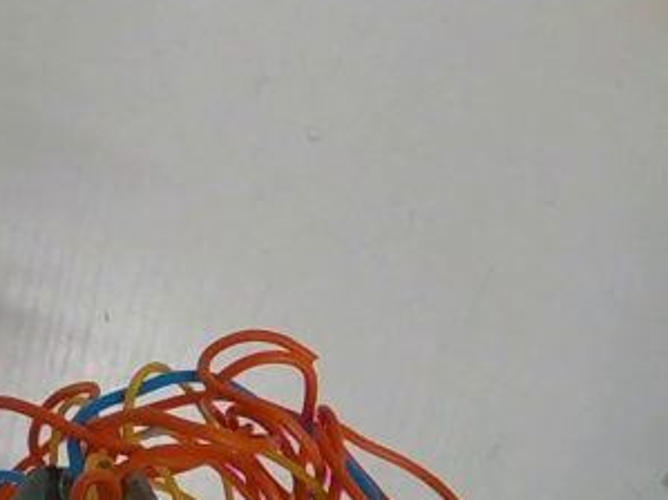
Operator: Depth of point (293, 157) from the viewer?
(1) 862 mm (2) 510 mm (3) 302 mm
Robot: 3
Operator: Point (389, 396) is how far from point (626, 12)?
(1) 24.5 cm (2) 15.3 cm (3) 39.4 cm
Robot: 2
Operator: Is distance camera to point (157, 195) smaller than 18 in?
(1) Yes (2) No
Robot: 1
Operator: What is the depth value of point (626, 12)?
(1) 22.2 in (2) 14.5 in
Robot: 2
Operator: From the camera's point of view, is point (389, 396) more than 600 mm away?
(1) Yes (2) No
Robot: 2
